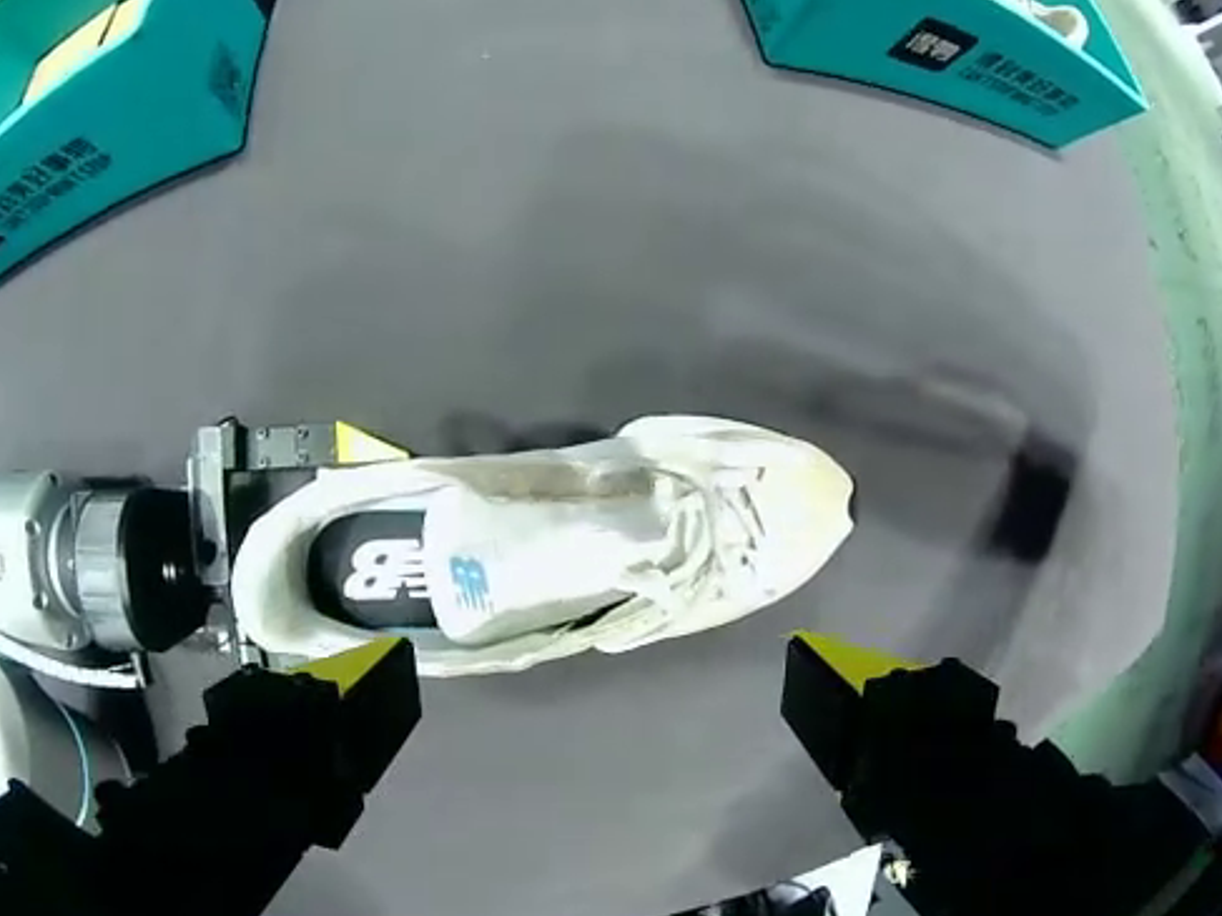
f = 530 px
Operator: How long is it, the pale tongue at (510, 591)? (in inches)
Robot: 3.3
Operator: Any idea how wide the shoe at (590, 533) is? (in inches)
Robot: 3.1
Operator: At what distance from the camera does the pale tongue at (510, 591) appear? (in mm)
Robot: 198
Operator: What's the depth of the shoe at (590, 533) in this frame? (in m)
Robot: 0.203
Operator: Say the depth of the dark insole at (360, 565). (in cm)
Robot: 22.8
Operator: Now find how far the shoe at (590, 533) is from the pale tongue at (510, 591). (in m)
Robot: 0.038
